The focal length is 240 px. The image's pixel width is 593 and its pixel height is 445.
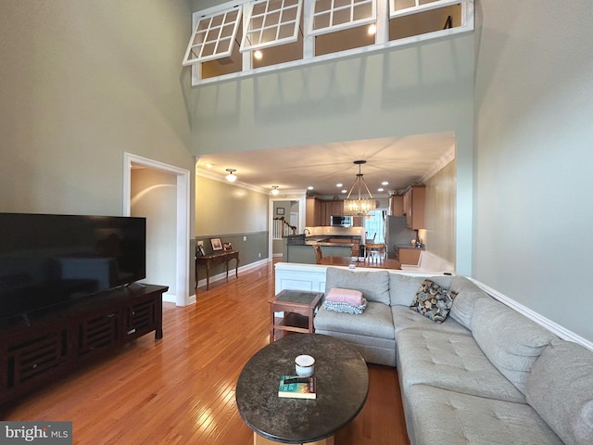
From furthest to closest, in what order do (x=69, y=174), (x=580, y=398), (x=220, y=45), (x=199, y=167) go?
1. (x=199, y=167)
2. (x=220, y=45)
3. (x=69, y=174)
4. (x=580, y=398)

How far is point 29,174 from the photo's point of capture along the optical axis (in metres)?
2.26

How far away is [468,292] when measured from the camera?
233 centimetres

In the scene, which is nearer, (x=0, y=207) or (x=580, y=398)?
(x=580, y=398)

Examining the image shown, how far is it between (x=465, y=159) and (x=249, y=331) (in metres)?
3.45

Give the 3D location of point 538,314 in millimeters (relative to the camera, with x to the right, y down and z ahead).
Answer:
(1659, 631, 1672)

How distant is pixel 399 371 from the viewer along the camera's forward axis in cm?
196

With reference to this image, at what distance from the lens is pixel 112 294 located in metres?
2.71

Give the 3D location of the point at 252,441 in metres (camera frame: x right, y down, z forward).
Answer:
(-0.29, 1.42, 1.59)

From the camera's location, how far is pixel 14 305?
1.90 metres

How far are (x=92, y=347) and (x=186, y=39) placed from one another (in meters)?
4.61

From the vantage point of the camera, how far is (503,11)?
219 cm

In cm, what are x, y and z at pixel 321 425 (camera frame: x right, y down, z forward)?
(12, 93, 112)

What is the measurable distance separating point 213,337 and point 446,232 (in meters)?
3.67

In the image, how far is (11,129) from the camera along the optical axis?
2.15m

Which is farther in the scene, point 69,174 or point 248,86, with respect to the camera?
point 248,86

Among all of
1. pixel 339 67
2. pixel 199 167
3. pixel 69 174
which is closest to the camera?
pixel 69 174

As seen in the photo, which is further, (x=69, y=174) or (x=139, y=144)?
(x=139, y=144)

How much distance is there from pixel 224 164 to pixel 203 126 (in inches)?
32.3

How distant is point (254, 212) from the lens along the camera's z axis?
7.59 m

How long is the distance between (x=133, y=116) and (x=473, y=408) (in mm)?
4334

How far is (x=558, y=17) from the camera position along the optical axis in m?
1.52

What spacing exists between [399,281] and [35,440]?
3.26 m
